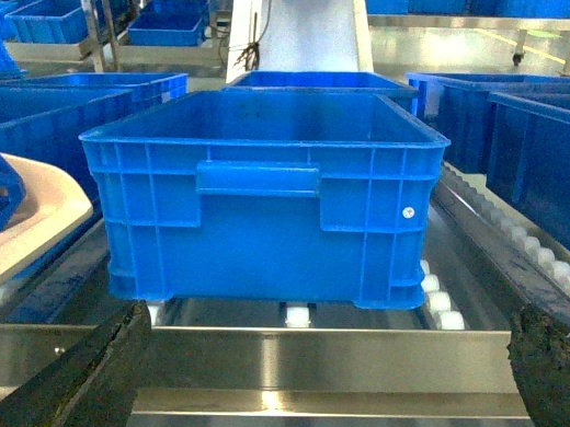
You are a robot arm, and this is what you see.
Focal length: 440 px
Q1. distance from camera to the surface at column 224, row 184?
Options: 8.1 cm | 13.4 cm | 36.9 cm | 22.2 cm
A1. 36.9 cm

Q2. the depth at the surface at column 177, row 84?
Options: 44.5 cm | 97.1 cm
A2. 97.1 cm

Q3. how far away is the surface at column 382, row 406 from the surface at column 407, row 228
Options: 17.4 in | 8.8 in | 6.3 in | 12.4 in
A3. 6.3 in

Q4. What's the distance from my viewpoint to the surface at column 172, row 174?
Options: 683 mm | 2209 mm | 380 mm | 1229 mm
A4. 380 mm

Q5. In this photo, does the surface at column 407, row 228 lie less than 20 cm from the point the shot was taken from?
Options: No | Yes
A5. No

